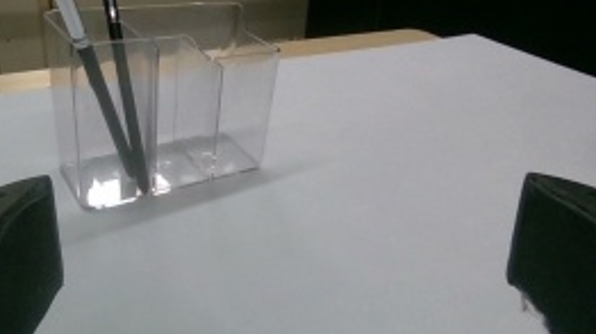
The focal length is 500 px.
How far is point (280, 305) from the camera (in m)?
0.240
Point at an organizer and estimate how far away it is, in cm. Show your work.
Location: (203, 67)
Edge pixels: (56, 111), (272, 97)
Span in the image = sqrt((272 - 56)**2 + (111 - 97)**2) = 216 px
True span ~ 12.9 cm
Depth = focal length * true span / span in the image = 500 * 12.9 / 216 = 29.9 cm
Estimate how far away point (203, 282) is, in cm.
24.9
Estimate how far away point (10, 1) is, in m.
1.367
